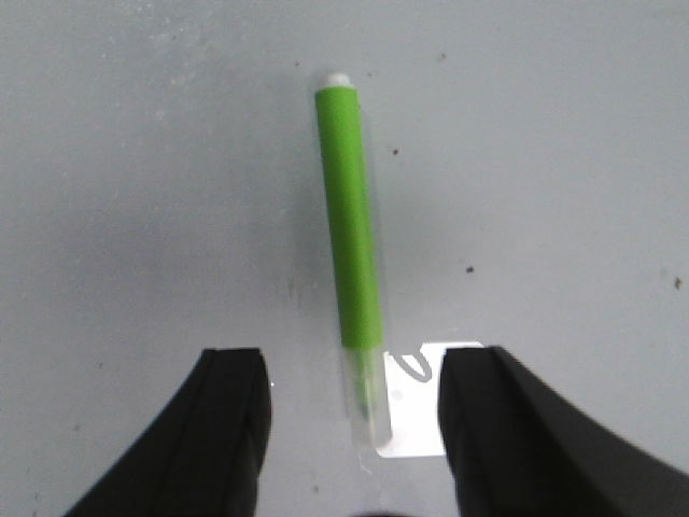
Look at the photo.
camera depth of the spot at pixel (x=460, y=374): 103 mm.
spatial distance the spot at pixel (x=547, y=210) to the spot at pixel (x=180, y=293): 151 mm.
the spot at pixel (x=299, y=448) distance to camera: 214 mm.
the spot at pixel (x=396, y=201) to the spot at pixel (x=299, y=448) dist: 107 mm.
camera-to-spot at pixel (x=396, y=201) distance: 214 mm.
